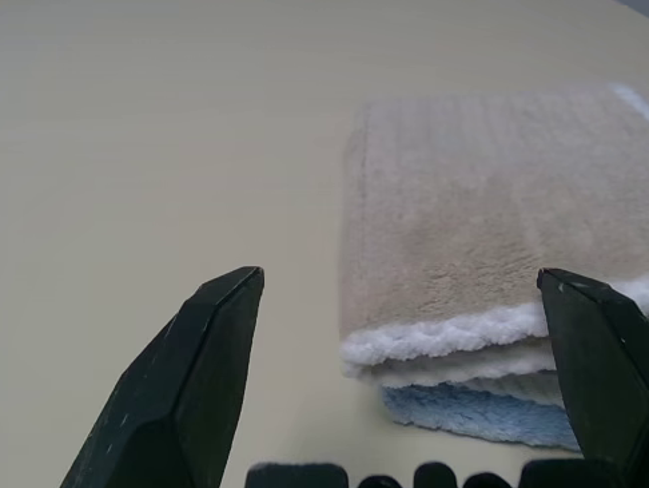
the beige towel at (537, 215) ↔ the point at (406, 8) distance ... 656 mm.
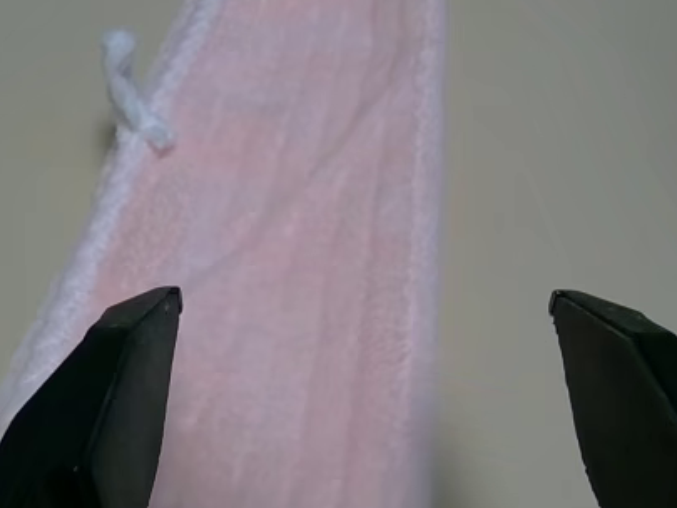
the point at (631, 335) ↔ the towel at (305, 172) distance ... 151 mm.
